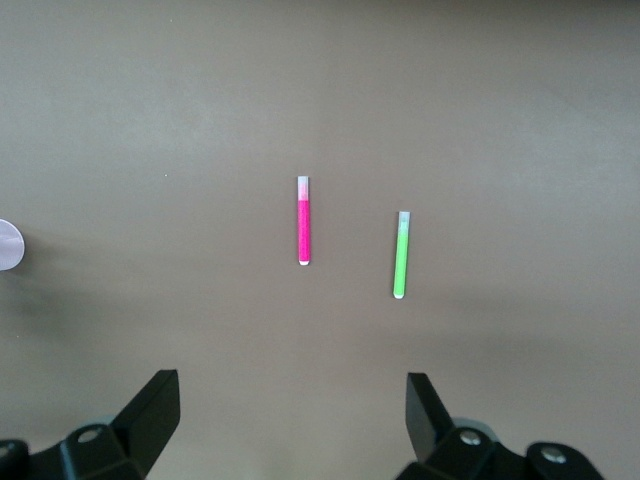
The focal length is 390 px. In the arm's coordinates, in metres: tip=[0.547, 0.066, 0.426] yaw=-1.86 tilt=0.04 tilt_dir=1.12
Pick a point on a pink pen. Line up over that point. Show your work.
Pink pen: at (303, 180)
Where the gripper would land: (325, 250)
Error right in the image ~ -0.032 m
Error up in the image ~ 0.105 m
Image right, in the arm's axes = (cos(yaw), sin(yaw)) = (cos(-1.86), sin(-1.86)) = (-0.285, -0.958)
Image up, in the arm's axes = (-sin(yaw), cos(yaw)) = (0.958, -0.285)
Move = error right * image right + error up * image up = -0.032 * (-0.285, -0.958) + 0.105 * (0.958, -0.285) = (0.110, 0.001) m
New position = tip + move = (0.547, 0.066) + (0.110, 0.001) = (0.657, 0.067) m
Distance to move = sqrt(0.110**2 + 0.001**2) = 0.110 m
Lined up before the move (within 0.02 m)? 0.110 >= 0.02, so no
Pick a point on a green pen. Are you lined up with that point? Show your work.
Green pen: at (403, 219)
Where the gripper would land: (325, 250)
Error right in the image ~ 0.117 m
Error up in the image ~ 0.046 m
Image right, in the arm's axes = (cos(yaw), sin(yaw)) = (cos(-1.86), sin(-1.86)) = (-0.285, -0.958)
Image up, in the arm's axes = (-sin(yaw), cos(yaw)) = (0.958, -0.285)
Move = error right * image right + error up * image up = 0.117 * (-0.285, -0.958) + 0.046 * (0.958, -0.285) = (0.011, -0.125) m
New position = tip + move = (0.547, 0.066) + (0.011, -0.125) = (0.558, -0.059) m
Distance to move = sqrt(0.011**2 + (-0.125)**2) = 0.125 m
Lined up (within 0.02 m)? 0.125 >= 0.02, so no
